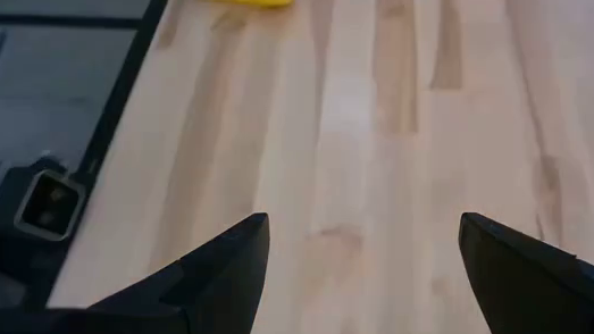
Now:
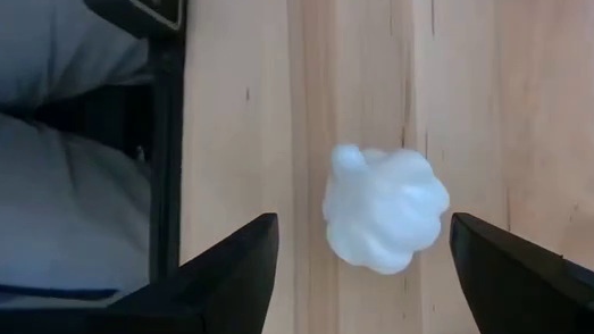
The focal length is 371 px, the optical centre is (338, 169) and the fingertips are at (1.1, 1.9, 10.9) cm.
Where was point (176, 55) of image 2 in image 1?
[54, 259]
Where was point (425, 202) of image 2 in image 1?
out of view
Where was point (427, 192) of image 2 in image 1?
out of view
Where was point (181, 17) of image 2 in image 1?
[71, 226]
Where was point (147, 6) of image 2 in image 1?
[37, 227]
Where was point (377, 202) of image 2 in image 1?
out of view
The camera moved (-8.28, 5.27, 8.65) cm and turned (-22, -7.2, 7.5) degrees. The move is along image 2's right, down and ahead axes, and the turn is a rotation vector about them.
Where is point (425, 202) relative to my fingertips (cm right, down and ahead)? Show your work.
In image 1: out of view, so can't triangulate
Estimated depth ~ 16.1 cm
Right of the camera = (x - centre x) * depth / focal length = (425 - 338) * 16.1 / 371 = 3.8 cm
Down from the camera = (y - centre y) * depth / focal length = (202 - 169) * 16.1 / 371 = 1.4 cm
From the fingertips = (right, down, depth) - fingertips = (3.8, 1.4, 16.1) - (1.1, 1.9, 10.9) = (2.7, -0.5, 5.2) cm
Would closing now pinch that exact spot? no
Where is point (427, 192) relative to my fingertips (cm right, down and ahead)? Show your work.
In image 1: out of view, so can't triangulate
Estimated depth ~ 16.3 cm
Right of the camera = (x - centre x) * depth / focal length = (427 - 338) * 16.3 / 371 = 3.9 cm
Down from the camera = (y - centre y) * depth / focal length = (192 - 169) * 16.3 / 371 = 1.0 cm
From the fingertips = (right, down, depth) - fingertips = (3.9, 1.0, 16.3) - (1.1, 1.9, 10.9) = (2.8, -0.9, 5.4) cm
Would closing now pinch that exact spot? no
